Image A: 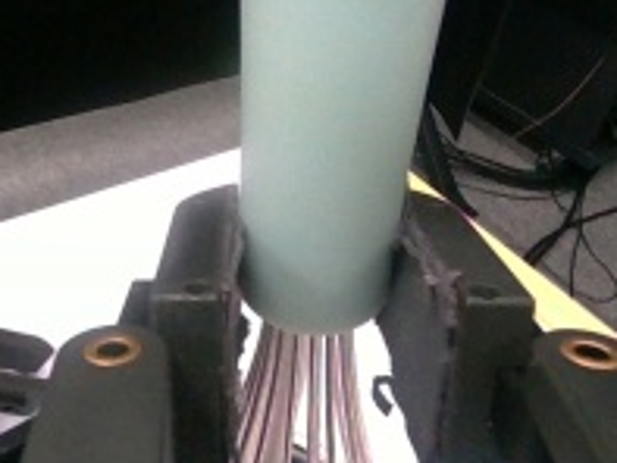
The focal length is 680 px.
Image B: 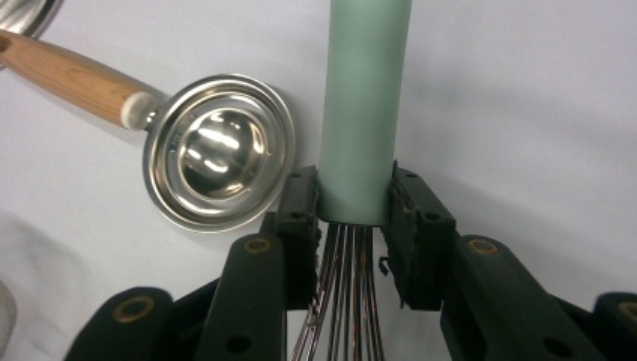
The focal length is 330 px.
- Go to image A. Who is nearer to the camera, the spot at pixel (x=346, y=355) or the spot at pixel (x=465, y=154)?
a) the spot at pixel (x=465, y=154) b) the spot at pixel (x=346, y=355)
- b
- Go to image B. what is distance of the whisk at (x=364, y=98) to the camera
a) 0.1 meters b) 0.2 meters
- a
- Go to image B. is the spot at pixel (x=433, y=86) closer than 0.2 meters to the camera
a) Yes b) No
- a
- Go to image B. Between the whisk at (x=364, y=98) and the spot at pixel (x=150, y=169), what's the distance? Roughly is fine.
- 0.1 meters
